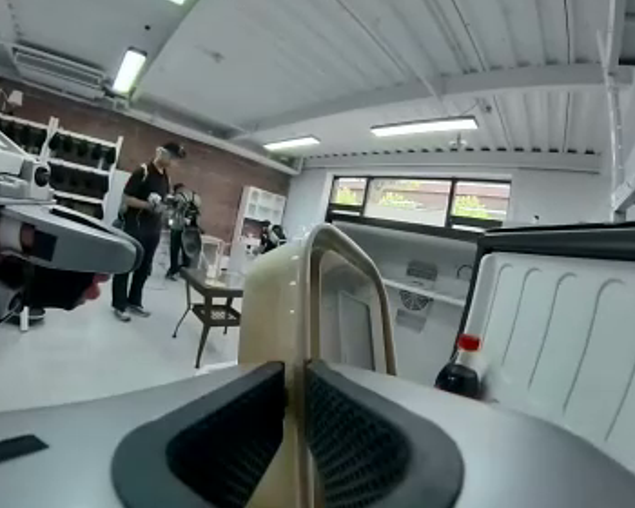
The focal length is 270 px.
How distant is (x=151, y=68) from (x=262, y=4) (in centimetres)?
170.2

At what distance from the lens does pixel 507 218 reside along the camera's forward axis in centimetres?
345.9

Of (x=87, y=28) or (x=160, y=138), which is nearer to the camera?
(x=87, y=28)

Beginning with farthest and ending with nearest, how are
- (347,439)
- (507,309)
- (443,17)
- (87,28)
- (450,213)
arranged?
(450,213), (87,28), (443,17), (507,309), (347,439)

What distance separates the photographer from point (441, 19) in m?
1.510

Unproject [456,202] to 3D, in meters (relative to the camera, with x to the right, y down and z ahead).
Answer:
(2.207, -0.781, 4.069)

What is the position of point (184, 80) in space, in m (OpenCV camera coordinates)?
(-1.808, -2.345, 3.035)

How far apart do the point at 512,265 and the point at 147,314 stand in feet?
9.907

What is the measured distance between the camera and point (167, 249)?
4.084 meters

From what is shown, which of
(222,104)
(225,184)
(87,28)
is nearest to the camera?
(87,28)

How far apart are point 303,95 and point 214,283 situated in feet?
8.591

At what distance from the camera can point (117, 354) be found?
1750 millimetres

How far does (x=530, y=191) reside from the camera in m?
3.231

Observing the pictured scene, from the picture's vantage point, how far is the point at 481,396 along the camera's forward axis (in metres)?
0.350

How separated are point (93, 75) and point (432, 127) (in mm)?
4434

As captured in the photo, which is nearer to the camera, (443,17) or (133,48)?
(443,17)

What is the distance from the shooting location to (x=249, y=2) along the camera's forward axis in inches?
65.01

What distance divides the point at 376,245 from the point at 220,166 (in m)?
4.657

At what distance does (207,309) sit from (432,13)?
2.762 m

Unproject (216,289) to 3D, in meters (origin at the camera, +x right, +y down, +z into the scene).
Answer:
(-0.723, 0.265, 1.905)

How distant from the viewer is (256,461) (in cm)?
8.9

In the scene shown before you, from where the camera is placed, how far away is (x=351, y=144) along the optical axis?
14.835 ft
